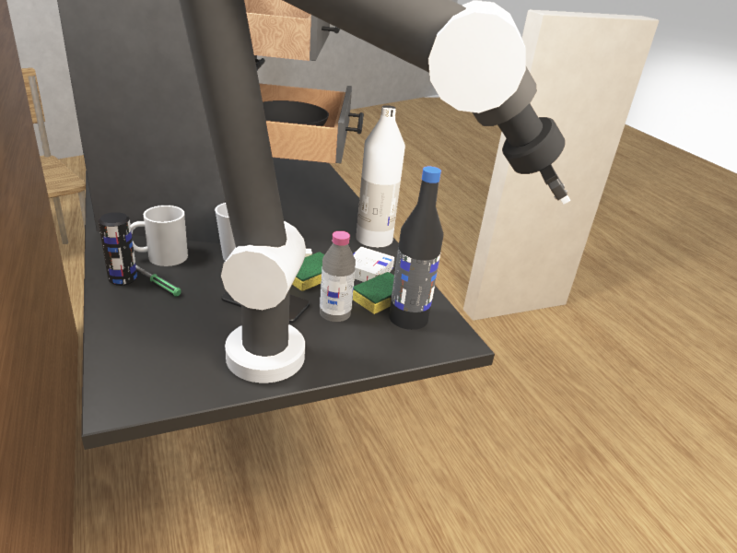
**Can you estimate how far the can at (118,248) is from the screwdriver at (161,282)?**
0.099 metres.

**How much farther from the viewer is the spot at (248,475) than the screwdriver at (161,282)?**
0.729 metres.

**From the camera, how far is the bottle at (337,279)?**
1.033 metres.

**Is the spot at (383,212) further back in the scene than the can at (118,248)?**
Yes.

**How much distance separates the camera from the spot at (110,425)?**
0.823 metres.

